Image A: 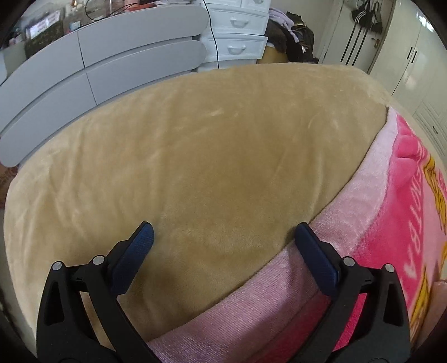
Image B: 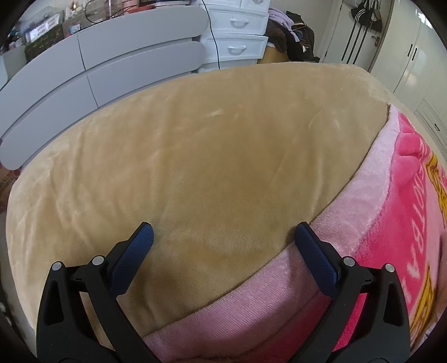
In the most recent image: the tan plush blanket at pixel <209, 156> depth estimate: 128 mm
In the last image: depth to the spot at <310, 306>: 66 mm
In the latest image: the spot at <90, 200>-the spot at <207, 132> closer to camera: the spot at <90, 200>
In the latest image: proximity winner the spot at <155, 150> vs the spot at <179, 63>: the spot at <155, 150>
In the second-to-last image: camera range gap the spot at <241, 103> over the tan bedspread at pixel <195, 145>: 43 mm
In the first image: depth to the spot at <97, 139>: 132 mm
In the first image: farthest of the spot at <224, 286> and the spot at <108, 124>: the spot at <108, 124>
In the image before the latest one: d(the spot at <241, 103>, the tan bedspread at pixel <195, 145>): 82 mm
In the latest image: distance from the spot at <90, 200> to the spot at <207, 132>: 111 mm
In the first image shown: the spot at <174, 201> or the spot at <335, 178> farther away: the spot at <335, 178>
